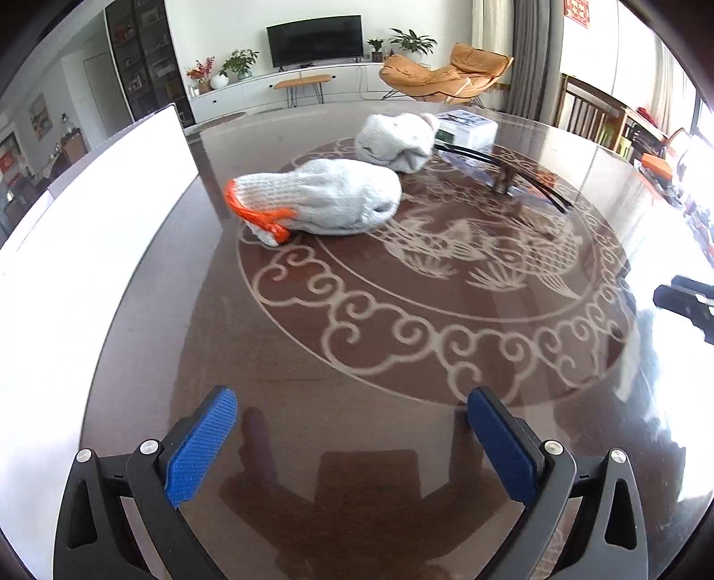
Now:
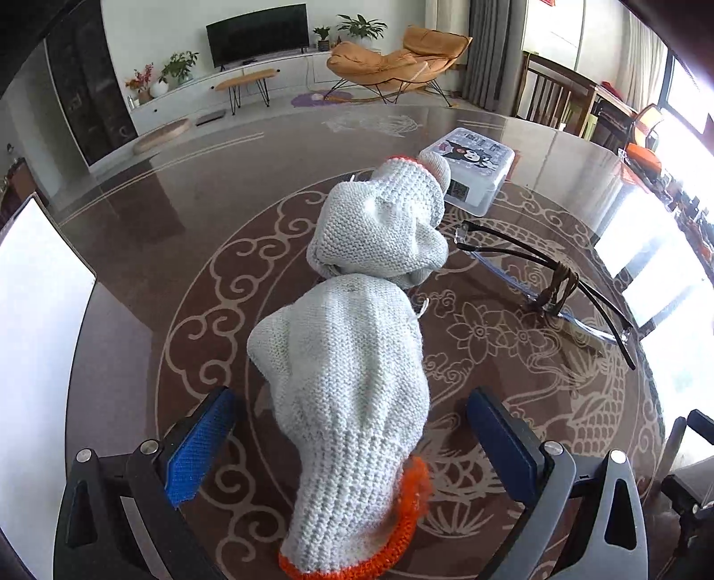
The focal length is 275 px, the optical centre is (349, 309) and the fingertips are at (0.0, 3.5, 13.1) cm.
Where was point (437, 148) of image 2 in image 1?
[437, 116]
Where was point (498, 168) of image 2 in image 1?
[476, 126]
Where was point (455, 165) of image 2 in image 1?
[446, 123]
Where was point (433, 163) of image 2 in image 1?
[429, 118]
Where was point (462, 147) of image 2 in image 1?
[456, 116]
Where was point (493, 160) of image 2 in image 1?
[475, 123]
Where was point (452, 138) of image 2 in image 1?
[451, 113]
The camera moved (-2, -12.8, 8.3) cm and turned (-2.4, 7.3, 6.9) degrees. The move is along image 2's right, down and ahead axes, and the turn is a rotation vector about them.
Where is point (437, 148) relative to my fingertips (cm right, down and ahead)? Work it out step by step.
In image 1: (437, 116)
Lens distortion: too large to triangulate
Estimated depth: about 16.6 cm
Right of the camera: about 6.3 cm
Down from the camera: about -11.6 cm
Offset = (right, down, depth) - fingertips = (6.3, -11.6, 16.6) - (0.0, 3.5, 13.1) = (6.3, -15.1, 3.5) cm
Between the fingers? no
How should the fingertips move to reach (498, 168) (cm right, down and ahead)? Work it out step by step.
In image 1: (476, 126)
Lens distortion: too large to triangulate
Estimated depth: about 15.7 cm
Right of the camera: about 10.7 cm
Down from the camera: about -10.1 cm
Offset = (right, down, depth) - fingertips = (10.7, -10.1, 15.7) - (0.0, 3.5, 13.1) = (10.7, -13.6, 2.6) cm
Between the fingers? no
